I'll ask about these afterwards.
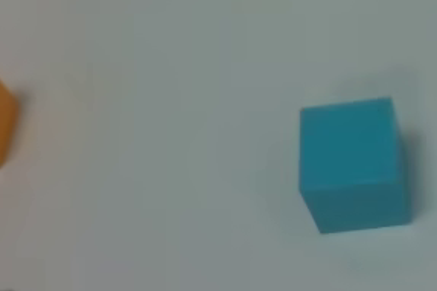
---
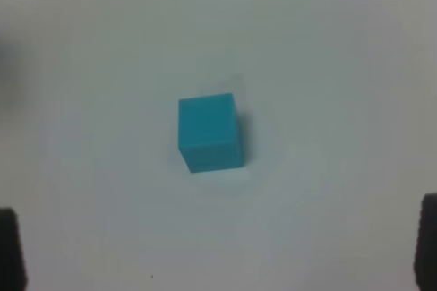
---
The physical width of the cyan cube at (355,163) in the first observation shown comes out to 4.1 cm.
